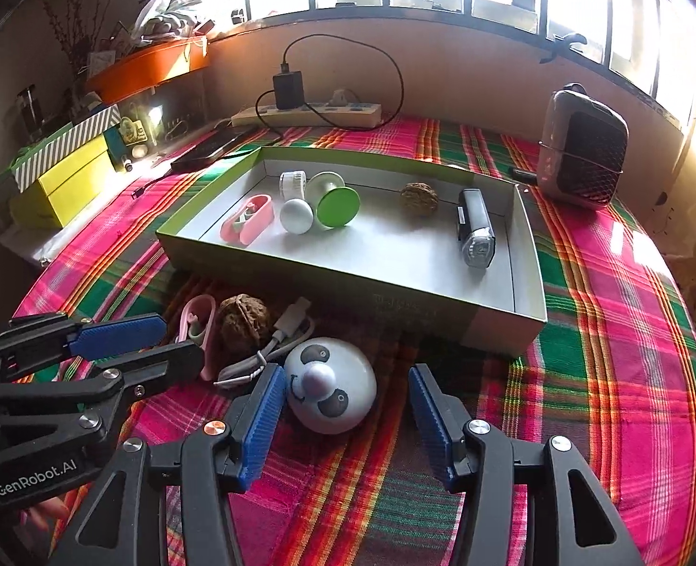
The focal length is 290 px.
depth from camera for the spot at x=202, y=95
around 48.4 cm

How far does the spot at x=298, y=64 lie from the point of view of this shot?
around 44.5 cm

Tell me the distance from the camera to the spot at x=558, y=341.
around 14.6 cm

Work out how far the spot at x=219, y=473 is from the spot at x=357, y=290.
around 10.2 cm

